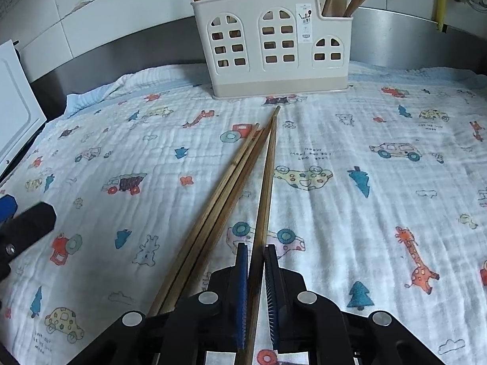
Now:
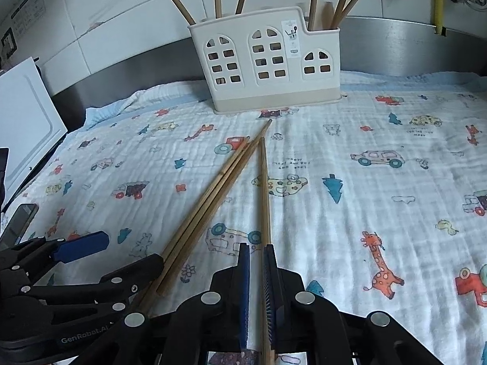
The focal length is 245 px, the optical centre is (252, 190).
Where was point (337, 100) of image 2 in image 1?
[345, 90]
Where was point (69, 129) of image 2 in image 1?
[48, 118]
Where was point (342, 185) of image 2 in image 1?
[368, 178]
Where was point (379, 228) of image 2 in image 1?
[410, 224]
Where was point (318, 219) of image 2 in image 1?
[351, 215]
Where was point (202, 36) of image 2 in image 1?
[207, 13]
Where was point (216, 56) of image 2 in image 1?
[221, 36]
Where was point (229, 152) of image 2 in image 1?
[238, 141]
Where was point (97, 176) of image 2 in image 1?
[84, 169]
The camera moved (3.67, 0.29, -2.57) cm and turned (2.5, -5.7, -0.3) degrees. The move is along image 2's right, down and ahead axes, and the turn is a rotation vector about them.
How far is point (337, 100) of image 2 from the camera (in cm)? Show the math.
In image 1: (345, 90)
Lens distortion: too large to triangulate
Estimated depth ~ 32.0 cm
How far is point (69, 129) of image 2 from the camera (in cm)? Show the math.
In image 1: (48, 118)
Lens distortion: too large to triangulate
Estimated depth ~ 55.5 cm
